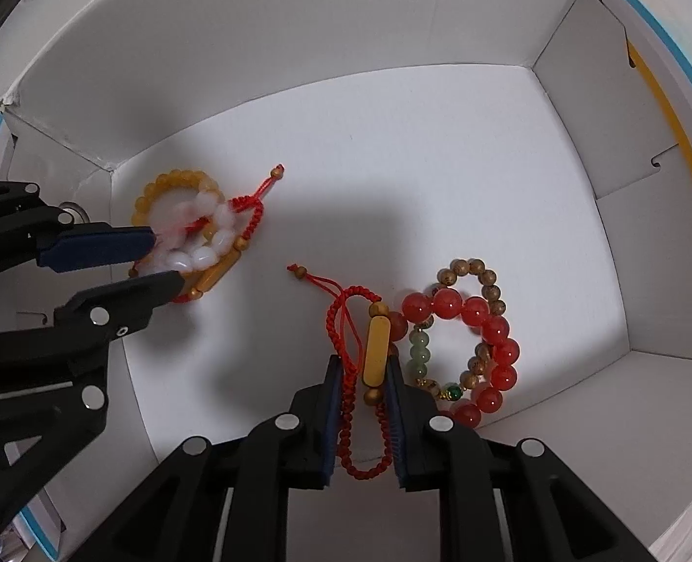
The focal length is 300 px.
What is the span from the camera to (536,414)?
126 millimetres

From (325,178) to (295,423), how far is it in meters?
0.12

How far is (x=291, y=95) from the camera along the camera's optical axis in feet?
0.52

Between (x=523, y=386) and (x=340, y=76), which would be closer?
(x=523, y=386)

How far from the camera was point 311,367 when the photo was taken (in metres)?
0.14

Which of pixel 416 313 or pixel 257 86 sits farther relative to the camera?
pixel 257 86

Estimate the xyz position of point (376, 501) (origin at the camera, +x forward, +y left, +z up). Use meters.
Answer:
(0.102, -0.011, -0.093)

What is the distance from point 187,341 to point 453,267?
14.6 cm

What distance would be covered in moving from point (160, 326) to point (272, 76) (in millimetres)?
160

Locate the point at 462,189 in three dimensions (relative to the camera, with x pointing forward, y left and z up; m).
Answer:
(0.148, -0.061, 0.050)

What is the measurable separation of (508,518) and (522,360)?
4.16 inches

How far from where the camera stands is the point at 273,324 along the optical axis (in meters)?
0.15

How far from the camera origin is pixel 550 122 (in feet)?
0.49

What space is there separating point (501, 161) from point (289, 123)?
0.12 meters

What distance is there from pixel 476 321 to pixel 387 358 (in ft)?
0.14

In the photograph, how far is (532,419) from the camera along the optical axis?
12.4cm

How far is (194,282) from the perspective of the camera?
0.14 m

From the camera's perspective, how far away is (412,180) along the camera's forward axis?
0.490ft

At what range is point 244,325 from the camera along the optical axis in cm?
14.7

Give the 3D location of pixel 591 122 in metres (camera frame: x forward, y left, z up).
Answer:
(0.122, -0.151, 0.102)
